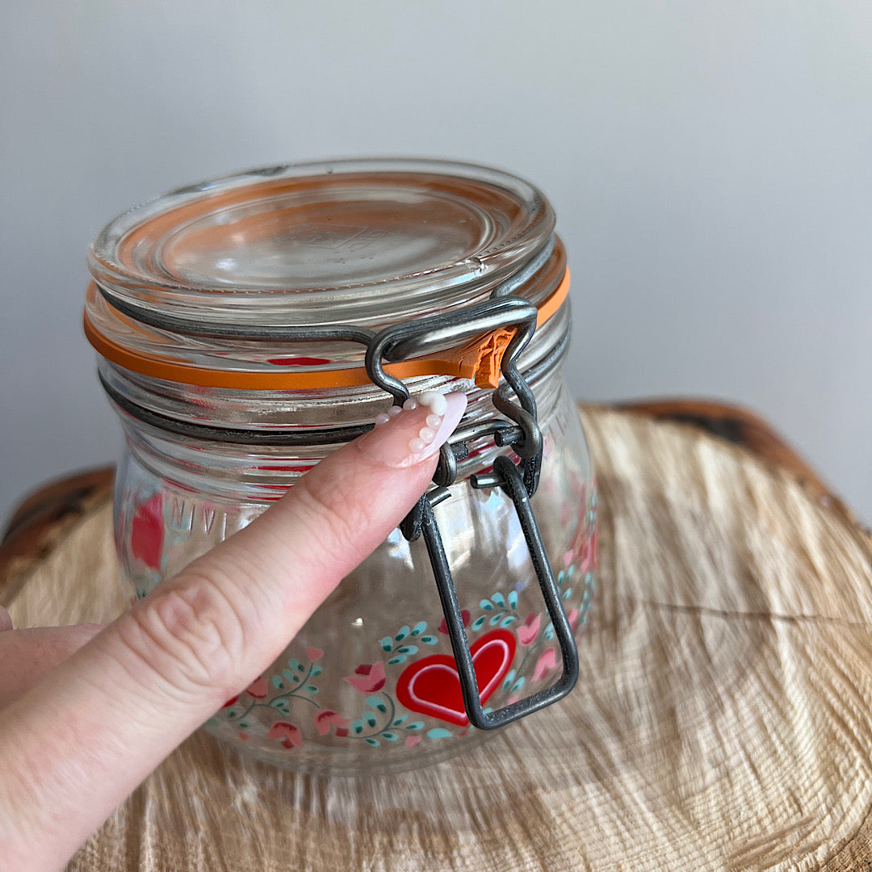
more remote of the glass lid and the orange rubber gasket: glass lid
more remote of the spot at pixel (261, 724) and the spot at pixel (208, 602): spot at pixel (261, 724)
more remote of the hinged metal clasp and the spot at pixel (102, 702): hinged metal clasp
lens-to-clear glass jar body distance (centimetres): 26.4
the spot at pixel (196, 475) camera range (centimetres): 26.6
